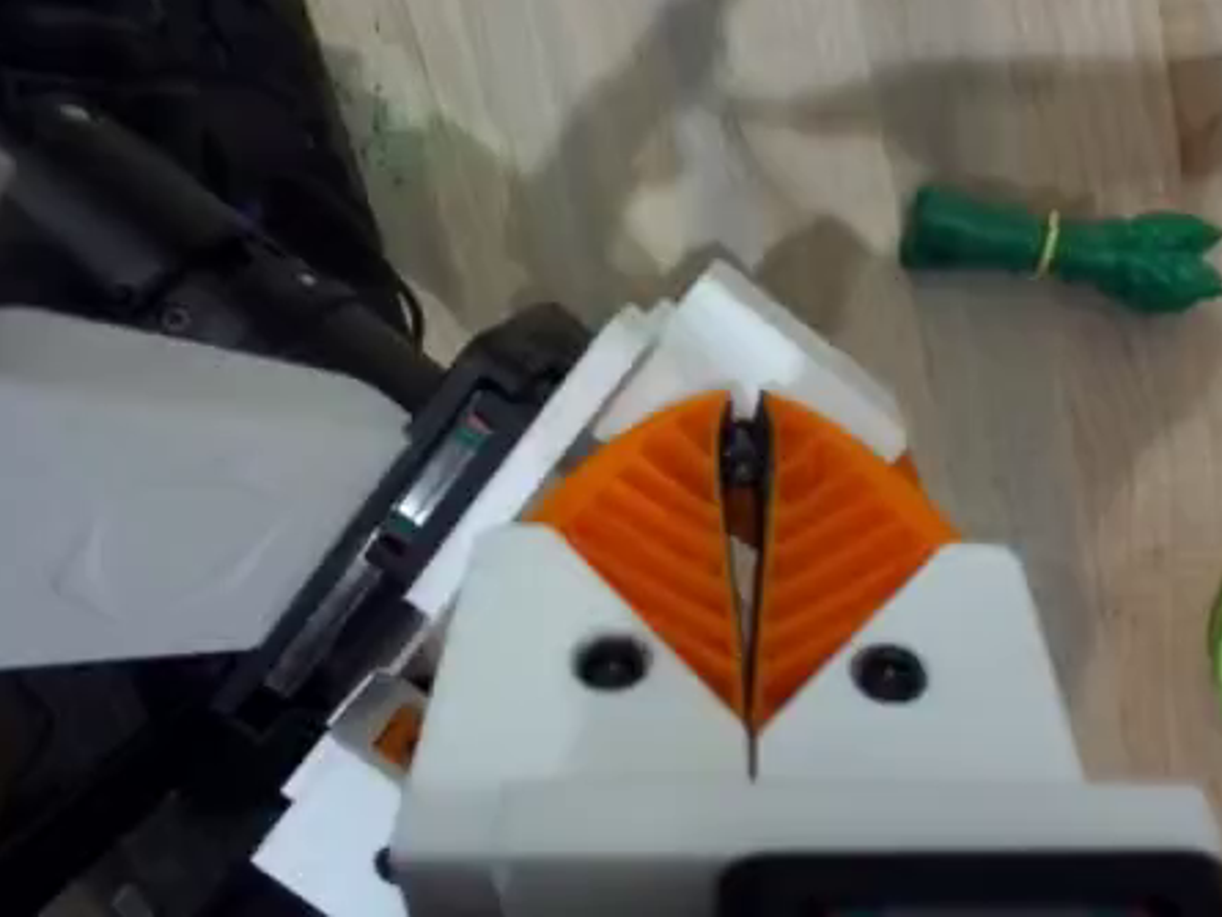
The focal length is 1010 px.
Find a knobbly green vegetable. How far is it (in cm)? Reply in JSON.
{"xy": [1066, 248], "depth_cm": 32.0}
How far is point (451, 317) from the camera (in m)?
0.394
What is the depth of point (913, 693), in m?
0.117
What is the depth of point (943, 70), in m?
0.337
